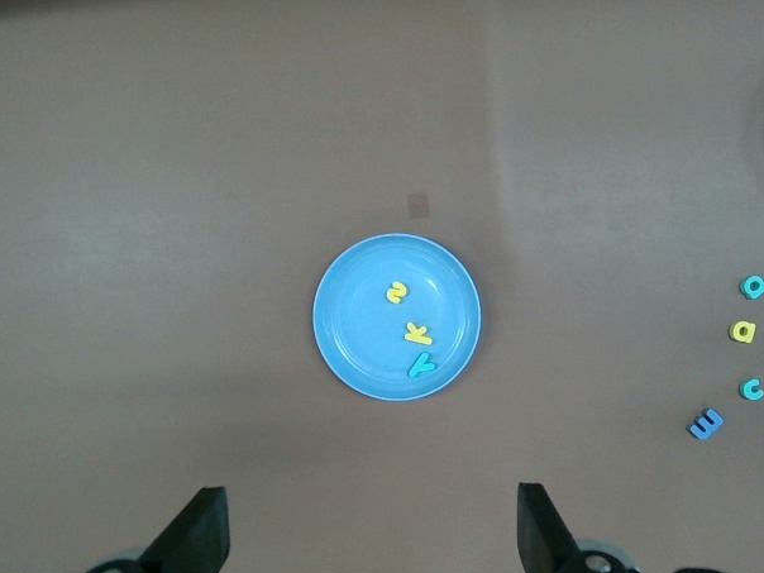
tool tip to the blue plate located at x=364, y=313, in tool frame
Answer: 4.0 centimeters to the left / 2.0 centimeters up / 43.4 centimeters forward
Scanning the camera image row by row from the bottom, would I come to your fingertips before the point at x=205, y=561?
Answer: no
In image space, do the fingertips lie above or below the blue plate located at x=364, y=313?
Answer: below
